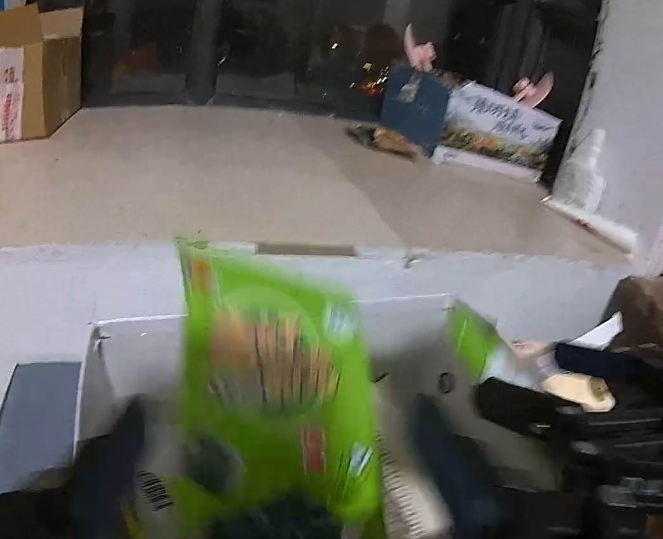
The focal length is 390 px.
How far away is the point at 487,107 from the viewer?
629 mm

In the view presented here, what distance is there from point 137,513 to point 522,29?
3.707 feet

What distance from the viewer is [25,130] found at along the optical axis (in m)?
0.423

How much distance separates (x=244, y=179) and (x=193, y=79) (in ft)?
1.407

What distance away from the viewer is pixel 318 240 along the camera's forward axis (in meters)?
0.334

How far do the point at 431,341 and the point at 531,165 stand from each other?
0.596m

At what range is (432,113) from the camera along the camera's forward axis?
2.132ft

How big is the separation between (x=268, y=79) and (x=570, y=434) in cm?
80.9

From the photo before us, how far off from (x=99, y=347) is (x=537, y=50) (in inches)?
42.19

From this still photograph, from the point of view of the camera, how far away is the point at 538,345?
354mm

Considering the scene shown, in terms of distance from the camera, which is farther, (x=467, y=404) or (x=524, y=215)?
(x=524, y=215)

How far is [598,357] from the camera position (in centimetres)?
18.4

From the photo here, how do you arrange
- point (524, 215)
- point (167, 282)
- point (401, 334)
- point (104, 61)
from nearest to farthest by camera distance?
point (167, 282), point (401, 334), point (524, 215), point (104, 61)

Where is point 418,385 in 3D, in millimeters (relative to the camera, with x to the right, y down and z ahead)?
(87, 111, 363)

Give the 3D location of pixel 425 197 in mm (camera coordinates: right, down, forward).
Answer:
(121, -92, 488)

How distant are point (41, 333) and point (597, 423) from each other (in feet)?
1.302

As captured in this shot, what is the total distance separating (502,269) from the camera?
0.412 m

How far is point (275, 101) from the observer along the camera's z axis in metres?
0.769

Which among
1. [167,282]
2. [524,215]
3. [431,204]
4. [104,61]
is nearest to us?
[167,282]

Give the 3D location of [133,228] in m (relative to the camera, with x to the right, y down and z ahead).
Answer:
(-0.160, -0.035, 0.290)

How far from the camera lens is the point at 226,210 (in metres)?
0.345

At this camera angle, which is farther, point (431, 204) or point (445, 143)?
point (445, 143)

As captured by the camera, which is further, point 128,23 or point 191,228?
point 128,23
